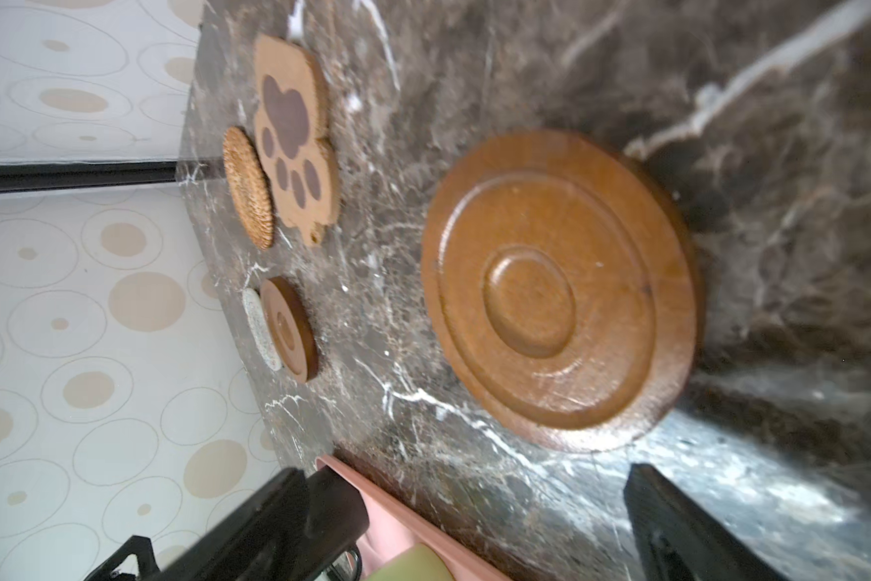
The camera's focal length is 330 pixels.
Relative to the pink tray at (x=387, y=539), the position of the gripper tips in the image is higher.
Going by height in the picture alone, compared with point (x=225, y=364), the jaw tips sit lower.
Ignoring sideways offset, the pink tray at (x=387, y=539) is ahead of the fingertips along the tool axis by 0.130 meters.
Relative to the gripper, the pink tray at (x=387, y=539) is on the left.
